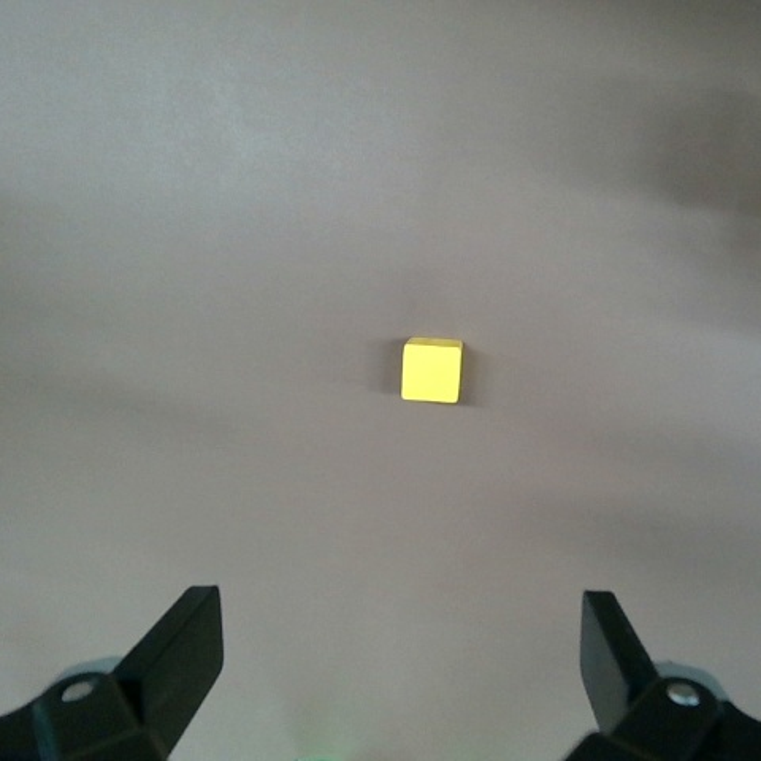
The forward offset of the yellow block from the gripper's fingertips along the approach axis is 373 mm.
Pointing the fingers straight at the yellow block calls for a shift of 1 mm right and 36 mm up.
